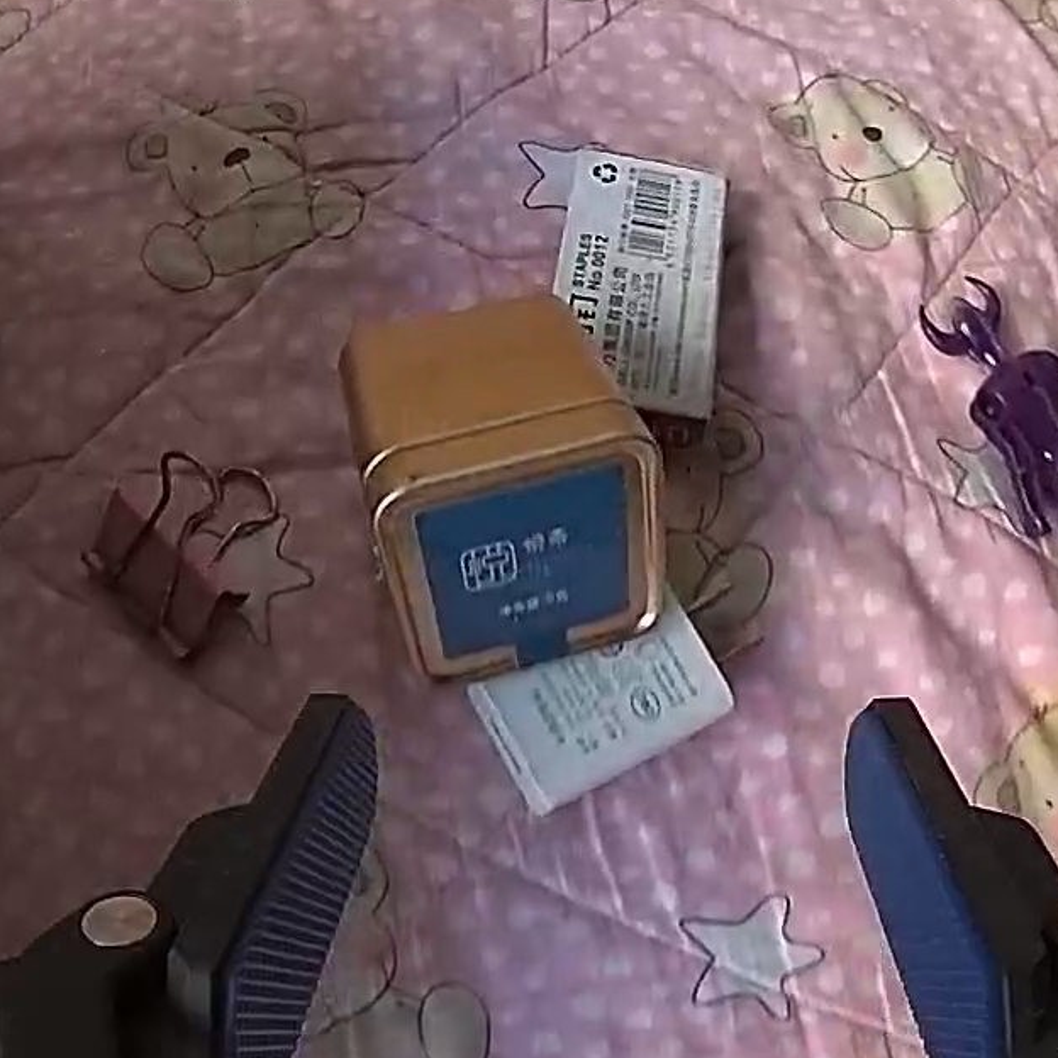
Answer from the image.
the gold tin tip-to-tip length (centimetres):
6.6
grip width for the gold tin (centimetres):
4.6
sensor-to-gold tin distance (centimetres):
16.9
